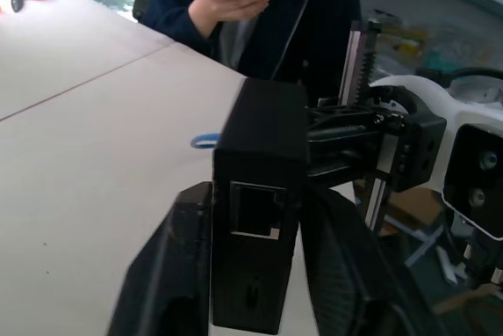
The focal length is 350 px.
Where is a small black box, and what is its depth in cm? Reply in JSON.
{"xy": [262, 150], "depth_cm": 7.9}
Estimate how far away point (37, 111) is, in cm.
35.5
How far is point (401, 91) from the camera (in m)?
0.174
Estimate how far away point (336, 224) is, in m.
0.073
